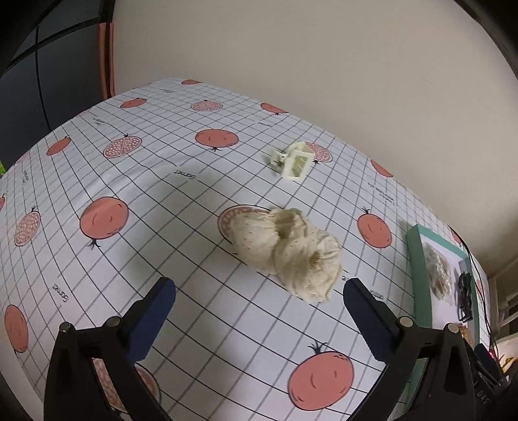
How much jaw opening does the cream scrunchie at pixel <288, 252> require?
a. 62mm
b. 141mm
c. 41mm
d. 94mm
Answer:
a
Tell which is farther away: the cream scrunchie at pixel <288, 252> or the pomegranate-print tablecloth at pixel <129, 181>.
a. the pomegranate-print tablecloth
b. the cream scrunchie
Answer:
a
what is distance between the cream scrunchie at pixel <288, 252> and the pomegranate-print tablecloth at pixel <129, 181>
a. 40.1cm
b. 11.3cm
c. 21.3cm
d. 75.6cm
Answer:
c
